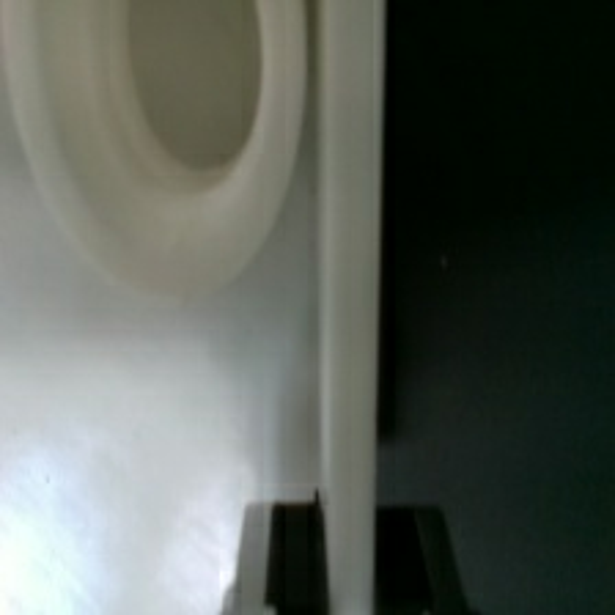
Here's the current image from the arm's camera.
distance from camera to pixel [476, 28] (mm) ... 99
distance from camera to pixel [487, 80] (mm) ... 100
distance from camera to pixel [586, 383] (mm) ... 115
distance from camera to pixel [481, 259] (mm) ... 108
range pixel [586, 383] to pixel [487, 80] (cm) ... 5.4
